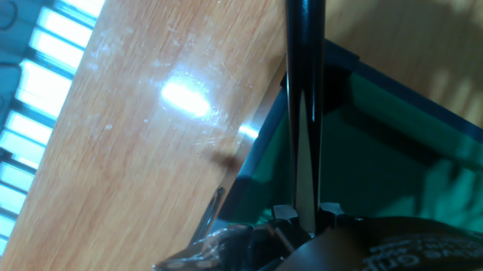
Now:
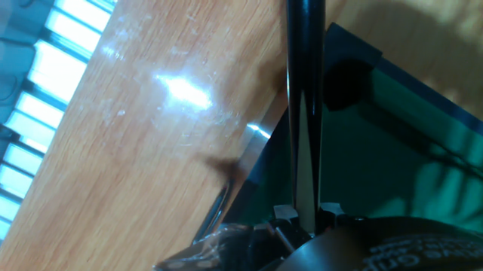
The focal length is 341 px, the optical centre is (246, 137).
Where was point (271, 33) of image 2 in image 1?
[253, 40]
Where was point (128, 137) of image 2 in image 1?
[117, 150]
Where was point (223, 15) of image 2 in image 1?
[203, 25]
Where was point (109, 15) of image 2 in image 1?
[90, 31]
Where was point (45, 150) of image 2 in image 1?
[37, 167]
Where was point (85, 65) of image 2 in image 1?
[70, 81]
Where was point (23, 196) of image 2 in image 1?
[18, 212]
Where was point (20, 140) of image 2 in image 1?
[13, 158]
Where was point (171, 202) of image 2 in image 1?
[163, 212]
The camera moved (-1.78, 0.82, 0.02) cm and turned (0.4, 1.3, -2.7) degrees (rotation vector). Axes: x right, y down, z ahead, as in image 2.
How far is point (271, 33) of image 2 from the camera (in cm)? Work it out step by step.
Same point in image 1: (253, 40)
Lens distortion: small
With the camera's turn undone = (253, 40) rotated by (-0.4, -1.3, 2.7) degrees = (250, 43)
Shift in x = 250 - 271 = -21 px
Pixels from centre = 250 - 246 = 4 px
Depth = (focal length * move right - pixels from centre * move ahead) / shift = (341 * (-1.78) - 4 * 0.02) / (-21) = (-606.98 - 0.08) / (-21) = -607.06 / (-21) = 28.9 cm
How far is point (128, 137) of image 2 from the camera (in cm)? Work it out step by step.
Same point in image 1: (117, 150)
Lens distortion: small
With the camera's turn undone = (117, 150) rotated by (-0.4, -1.3, 2.7) degrees = (108, 146)
Shift in x = 108 - 128 = -20 px
Pixels from centre = 108 - 246 = -138 px
Depth = (focal length * move right - pixels from centre * move ahead) / shift = (341 * (-1.78) - (-138) * 0.02) / (-20) = (-606.98 - (-2.76)) / (-20) = -604.22 / (-20) = 30.2 cm
